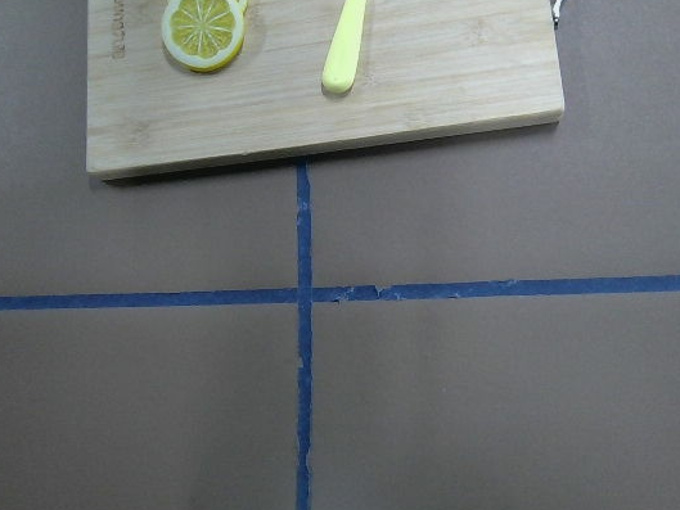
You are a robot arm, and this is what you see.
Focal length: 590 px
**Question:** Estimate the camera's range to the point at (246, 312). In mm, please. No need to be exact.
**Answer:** 406

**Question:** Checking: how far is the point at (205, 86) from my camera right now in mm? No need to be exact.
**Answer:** 422

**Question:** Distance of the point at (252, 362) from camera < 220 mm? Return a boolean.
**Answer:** False

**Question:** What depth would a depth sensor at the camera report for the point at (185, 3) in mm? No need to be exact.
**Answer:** 422

